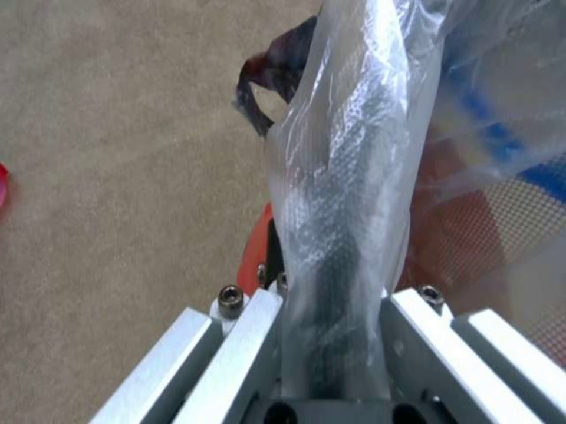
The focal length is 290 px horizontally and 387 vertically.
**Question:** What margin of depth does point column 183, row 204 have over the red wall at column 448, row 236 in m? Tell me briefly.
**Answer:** by 0.326 metres

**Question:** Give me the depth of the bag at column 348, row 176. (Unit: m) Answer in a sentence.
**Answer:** The camera is 0.092 metres from the bag at column 348, row 176.

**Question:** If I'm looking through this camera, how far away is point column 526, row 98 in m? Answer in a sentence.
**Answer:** I'd estimate 0.145 metres.

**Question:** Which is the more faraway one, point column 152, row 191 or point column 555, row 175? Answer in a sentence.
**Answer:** It's point column 152, row 191.

